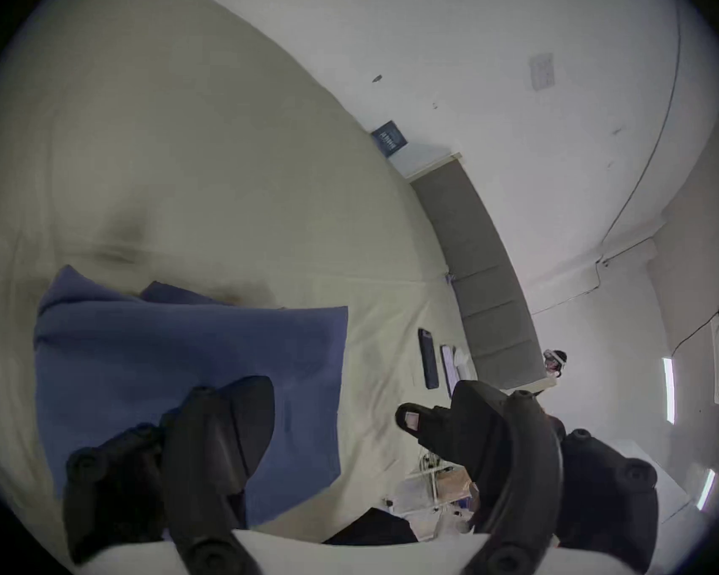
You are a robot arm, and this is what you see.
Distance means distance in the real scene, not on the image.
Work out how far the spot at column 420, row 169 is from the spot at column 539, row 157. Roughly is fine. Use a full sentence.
Between the spot at column 420, row 169 and the spot at column 539, row 157, the distance is 36 in.
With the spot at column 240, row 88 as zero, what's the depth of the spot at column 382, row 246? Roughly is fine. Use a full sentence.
Along the viewing axis, the spot at column 382, row 246 lies beyond the spot at column 240, row 88 by 11 in.
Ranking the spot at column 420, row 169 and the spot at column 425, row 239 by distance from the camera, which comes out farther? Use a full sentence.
In terms of distance to the camera, between the spot at column 420, row 169 and the spot at column 425, row 239 the larger belongs to the spot at column 420, row 169.
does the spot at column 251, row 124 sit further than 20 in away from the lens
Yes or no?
No.
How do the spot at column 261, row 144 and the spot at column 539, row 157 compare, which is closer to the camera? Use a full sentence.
Comparing the spot at column 261, row 144 and the spot at column 539, row 157, the smaller distance from the camera belongs to the spot at column 261, row 144.
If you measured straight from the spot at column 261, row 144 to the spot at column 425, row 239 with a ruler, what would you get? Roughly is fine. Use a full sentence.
The spot at column 261, row 144 and the spot at column 425, row 239 are 29 in apart.
